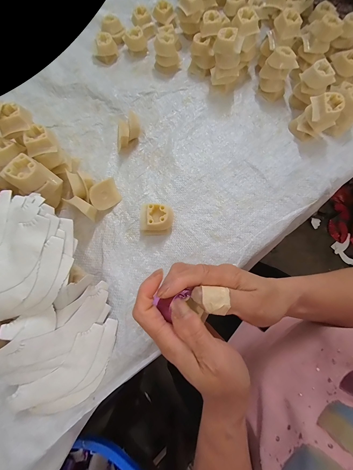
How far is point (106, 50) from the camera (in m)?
0.395
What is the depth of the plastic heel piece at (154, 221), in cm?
30.7
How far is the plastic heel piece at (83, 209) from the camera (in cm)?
30.6
